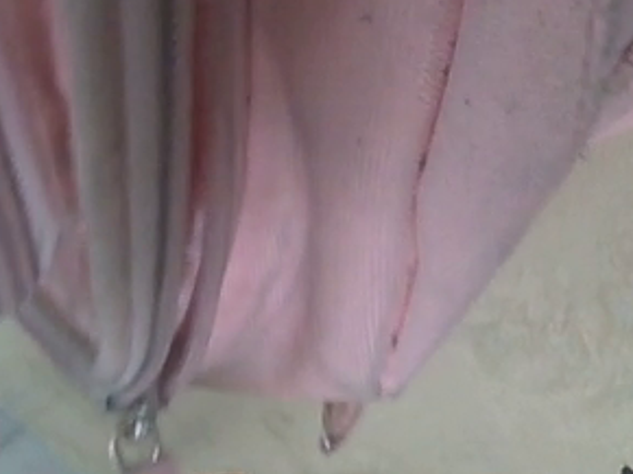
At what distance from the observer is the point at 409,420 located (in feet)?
1.00

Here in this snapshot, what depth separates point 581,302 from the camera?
20.8 centimetres

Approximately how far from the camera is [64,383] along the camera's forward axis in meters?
0.57

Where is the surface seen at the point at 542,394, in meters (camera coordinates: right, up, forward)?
(0.065, -0.045, 0.243)

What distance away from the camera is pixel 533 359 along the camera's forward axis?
0.773ft

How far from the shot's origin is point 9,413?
77.3cm

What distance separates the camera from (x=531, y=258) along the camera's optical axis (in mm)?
211

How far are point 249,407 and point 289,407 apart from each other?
0.107 feet

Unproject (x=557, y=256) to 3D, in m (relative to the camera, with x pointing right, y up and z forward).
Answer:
(0.059, -0.005, 0.204)

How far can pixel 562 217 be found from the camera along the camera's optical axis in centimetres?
19.5

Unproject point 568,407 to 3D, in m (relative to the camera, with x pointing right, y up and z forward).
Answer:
(0.072, -0.048, 0.239)

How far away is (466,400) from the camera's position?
0.893 feet

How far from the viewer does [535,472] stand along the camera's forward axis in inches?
10.70
